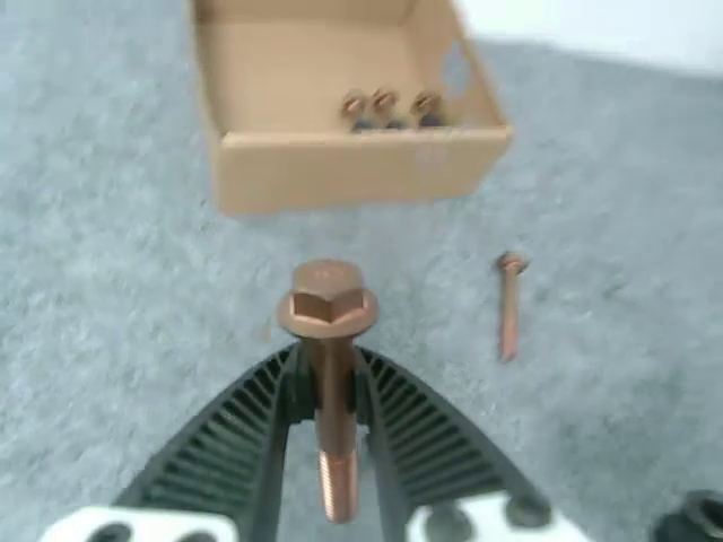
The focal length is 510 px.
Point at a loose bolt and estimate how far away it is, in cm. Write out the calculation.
Position in the image: (508, 306)
Opposite edges: (512, 252), (512, 359)
Span in the image = 359 - 252 = 107 px
Real span ≈ 7.6 cm
Depth = focal length · real span / span in the image = 510 · 7.6 / 107 = 36.2 cm
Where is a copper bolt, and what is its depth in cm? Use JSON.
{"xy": [329, 374], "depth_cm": 11.2}
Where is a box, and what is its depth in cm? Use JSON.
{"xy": [351, 169], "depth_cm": 32.8}
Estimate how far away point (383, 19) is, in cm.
44.4
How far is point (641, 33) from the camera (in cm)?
51.5
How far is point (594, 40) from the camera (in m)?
0.516
